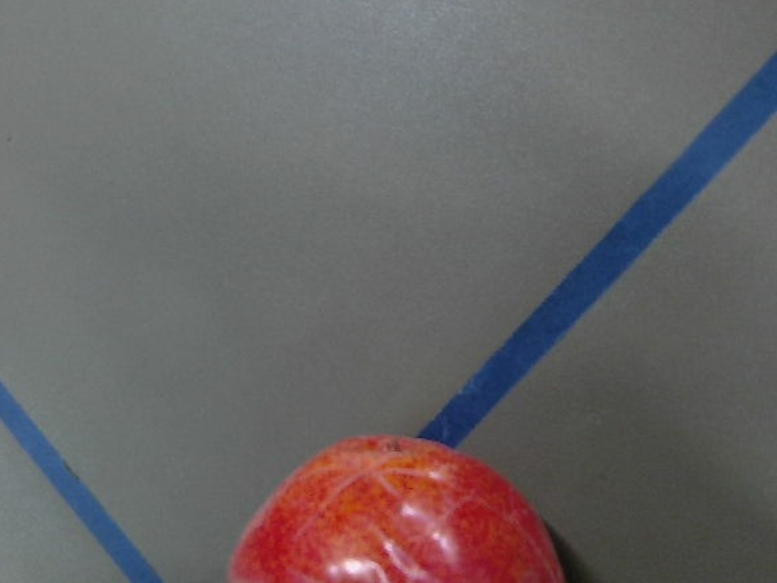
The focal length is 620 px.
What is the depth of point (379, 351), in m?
0.184
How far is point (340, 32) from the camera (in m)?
0.192
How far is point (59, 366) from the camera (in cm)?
22.2
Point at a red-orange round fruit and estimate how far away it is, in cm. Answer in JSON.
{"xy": [385, 508], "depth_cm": 13.1}
